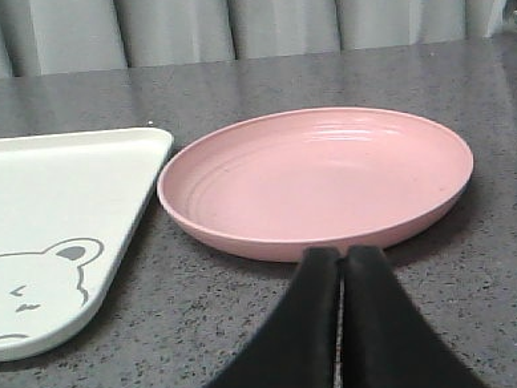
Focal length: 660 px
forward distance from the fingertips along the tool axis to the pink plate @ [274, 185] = 30.0 centimetres
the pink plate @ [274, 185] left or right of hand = left
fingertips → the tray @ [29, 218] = 36.7 centimetres
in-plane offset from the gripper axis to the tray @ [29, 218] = left 19.9 centimetres, then down 13.3 centimetres
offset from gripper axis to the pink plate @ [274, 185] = left 4.4 centimetres, then down 12.2 centimetres
